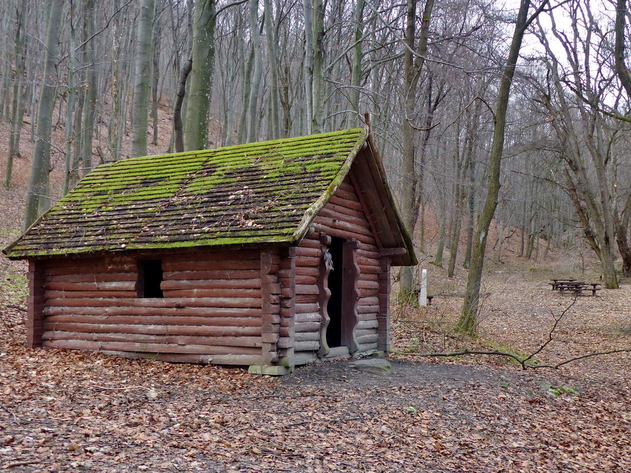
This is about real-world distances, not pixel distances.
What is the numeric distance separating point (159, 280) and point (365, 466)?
790cm

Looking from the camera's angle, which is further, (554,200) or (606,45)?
(554,200)

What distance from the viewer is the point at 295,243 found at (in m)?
9.26

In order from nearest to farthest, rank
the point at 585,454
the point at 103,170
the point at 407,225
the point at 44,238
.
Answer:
the point at 585,454
the point at 44,238
the point at 103,170
the point at 407,225

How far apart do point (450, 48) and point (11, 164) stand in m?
19.4

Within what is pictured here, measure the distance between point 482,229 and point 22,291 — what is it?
12.2 meters

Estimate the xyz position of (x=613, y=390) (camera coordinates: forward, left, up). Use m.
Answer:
(12.06, -5.93, -3.07)

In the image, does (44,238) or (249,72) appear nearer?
(44,238)

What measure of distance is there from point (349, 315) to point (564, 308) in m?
14.5

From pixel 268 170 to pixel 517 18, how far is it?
9.30 m

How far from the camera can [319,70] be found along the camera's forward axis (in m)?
17.3

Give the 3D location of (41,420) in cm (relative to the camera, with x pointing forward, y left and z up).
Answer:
(689, 314, -211)

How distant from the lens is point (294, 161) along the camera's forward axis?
11497 mm

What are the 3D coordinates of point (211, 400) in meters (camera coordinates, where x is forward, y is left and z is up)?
(8.40, 1.45, -2.29)

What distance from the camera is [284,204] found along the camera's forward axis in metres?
10.2

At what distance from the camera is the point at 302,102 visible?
102 feet

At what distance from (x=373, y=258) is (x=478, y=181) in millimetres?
23999

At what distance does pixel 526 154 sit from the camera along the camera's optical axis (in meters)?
44.7

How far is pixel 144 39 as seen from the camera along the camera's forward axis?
15574mm

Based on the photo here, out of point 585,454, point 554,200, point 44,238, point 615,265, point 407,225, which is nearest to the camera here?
point 585,454

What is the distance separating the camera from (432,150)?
3495cm

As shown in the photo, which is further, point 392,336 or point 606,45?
point 606,45

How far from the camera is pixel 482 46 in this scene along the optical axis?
2071 centimetres
